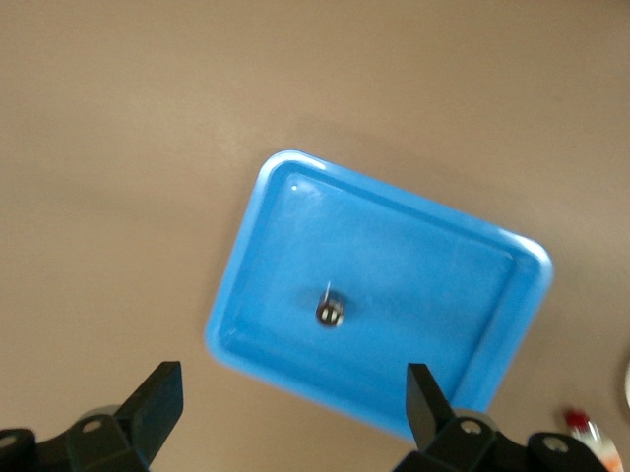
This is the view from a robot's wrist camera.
direct distance the point at [134, 398]–the tray at [443, 285]:
38 cm
depth at the point at [374, 94]:
42 cm
the point at [203, 420] distance from viewpoint:
50 cm
sensor-to-tray at [443, 285] distance:
44 cm
depth margin the point at [397, 260] over the point at [134, 398]:
33 cm
camera range to the point at [324, 362]:
47 cm
the point at [133, 272] z distance from camera:
47 cm
the point at [36, 92]–the point at [374, 94] distance:
40 cm
